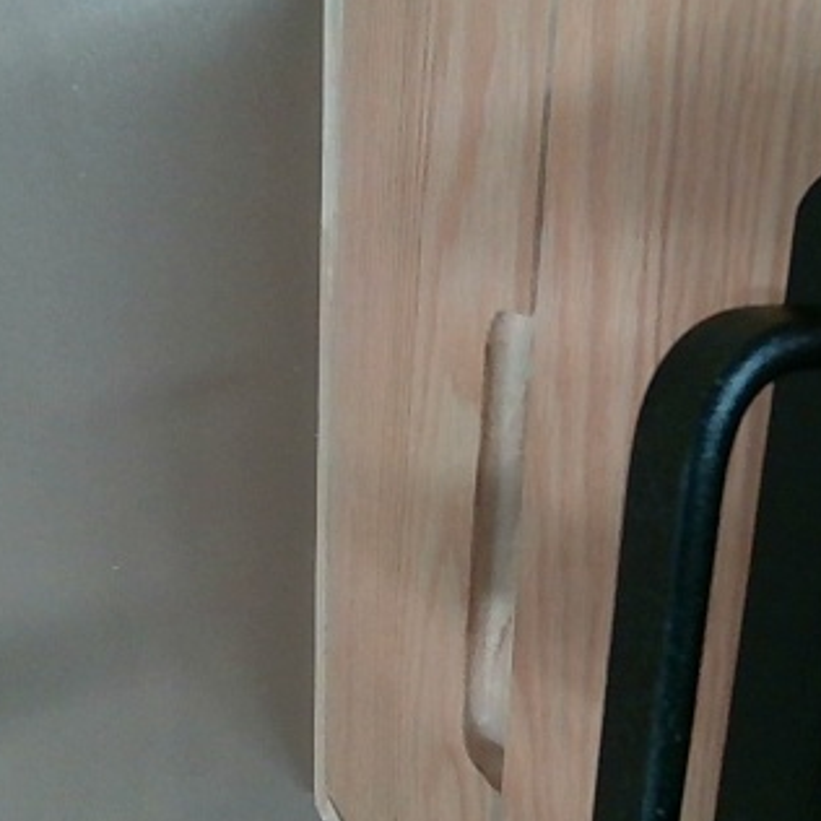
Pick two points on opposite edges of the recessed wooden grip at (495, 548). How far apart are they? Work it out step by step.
Physical size ≈ 12.2 cm
Edge pixels: (483, 772), (508, 313)
Size in the image = sqrt((508 - 483)^2 + (772 - 313)^2) = 460 px
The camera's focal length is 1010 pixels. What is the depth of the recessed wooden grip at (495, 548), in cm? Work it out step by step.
Depth = focal length * physical size / size in the image = 1010 * 12.2 / 460 = 26.8 cm
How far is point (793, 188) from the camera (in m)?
0.16
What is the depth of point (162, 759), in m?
0.40
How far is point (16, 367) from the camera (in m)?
0.33
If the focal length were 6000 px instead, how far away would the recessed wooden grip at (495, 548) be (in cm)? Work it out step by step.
Depth = focal length * physical size / size in the image = 6000 * 12.2 / 460 = 159.1 cm
